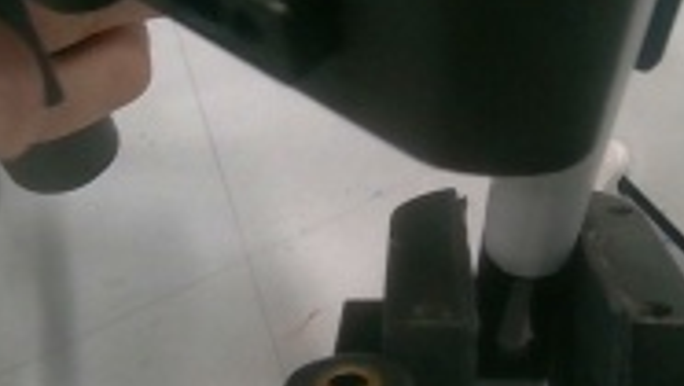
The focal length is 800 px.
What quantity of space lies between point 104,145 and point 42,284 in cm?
14.5

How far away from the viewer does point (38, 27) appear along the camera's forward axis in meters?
0.137

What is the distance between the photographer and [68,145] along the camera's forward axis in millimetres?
171

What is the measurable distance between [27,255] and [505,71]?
287 mm

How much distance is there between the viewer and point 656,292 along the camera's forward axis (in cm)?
7.6

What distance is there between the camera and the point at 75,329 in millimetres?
281

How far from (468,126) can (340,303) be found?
0.178m

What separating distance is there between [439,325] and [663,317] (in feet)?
0.070

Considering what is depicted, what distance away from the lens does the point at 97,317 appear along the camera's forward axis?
0.923 feet

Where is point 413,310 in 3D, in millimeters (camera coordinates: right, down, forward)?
(7, 12, 79)

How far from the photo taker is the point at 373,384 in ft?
0.231

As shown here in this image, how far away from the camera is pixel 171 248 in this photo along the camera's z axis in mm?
296

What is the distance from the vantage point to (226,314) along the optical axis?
261mm

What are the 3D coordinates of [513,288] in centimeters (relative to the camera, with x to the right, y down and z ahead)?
(2.0, 1.1, 8.9)

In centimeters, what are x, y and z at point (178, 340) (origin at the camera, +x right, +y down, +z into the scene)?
(-5.1, 4.7, 26.0)

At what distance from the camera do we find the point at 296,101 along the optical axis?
1.114 feet
